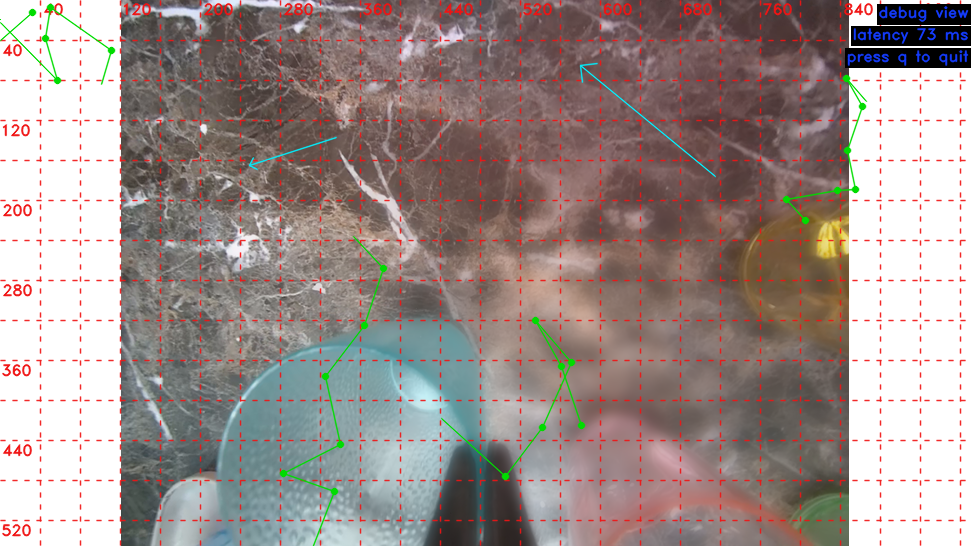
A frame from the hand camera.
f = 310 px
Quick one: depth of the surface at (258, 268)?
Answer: Its depth is about 8.4 in.
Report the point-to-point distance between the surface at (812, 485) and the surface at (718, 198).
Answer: roughly 6.4 in
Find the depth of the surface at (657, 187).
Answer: Roughly 7.5 in.
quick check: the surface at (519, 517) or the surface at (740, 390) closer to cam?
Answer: The surface at (519, 517) is nearer the lens.
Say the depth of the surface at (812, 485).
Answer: Maybe 7.1 in.
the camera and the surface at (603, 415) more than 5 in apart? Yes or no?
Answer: yes
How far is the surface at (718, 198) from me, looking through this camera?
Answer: 7.4 in.
